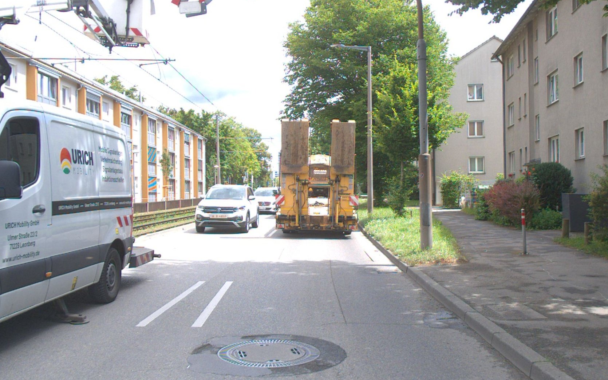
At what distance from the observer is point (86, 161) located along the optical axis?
6.92 m

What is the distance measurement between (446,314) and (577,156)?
16.8 meters

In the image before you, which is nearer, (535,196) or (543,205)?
(543,205)

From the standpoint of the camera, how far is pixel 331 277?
10.1 meters

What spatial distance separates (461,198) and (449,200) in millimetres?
789

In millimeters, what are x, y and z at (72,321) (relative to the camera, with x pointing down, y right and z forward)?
(1394, -2566, 6610)

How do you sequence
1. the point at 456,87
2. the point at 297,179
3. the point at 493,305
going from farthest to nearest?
the point at 456,87 → the point at 297,179 → the point at 493,305

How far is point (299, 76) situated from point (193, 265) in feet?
110

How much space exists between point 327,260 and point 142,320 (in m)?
6.19

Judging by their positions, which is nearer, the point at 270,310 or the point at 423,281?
the point at 270,310

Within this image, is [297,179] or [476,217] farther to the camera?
[476,217]

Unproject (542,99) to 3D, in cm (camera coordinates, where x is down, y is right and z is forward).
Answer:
(-391, 1079, 2631)

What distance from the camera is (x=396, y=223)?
757 inches

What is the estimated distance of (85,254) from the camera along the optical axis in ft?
22.1

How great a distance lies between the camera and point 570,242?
527 inches

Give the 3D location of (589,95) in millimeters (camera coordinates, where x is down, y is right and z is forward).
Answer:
(-3149, 9935, 20186)

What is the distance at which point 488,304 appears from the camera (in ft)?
23.9

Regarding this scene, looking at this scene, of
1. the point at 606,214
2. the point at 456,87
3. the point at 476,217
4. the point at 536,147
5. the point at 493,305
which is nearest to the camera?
the point at 493,305

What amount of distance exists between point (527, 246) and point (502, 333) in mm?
8159

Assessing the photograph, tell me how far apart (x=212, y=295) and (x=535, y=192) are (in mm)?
15676

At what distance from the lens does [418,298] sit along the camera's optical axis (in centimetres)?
835

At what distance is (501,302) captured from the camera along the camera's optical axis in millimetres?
7369

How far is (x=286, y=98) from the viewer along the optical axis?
42726 mm
